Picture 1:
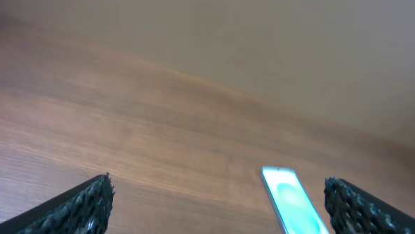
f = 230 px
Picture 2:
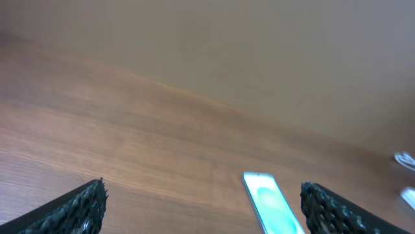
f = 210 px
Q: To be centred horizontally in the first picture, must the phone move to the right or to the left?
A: left
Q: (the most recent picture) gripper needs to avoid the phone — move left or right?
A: left
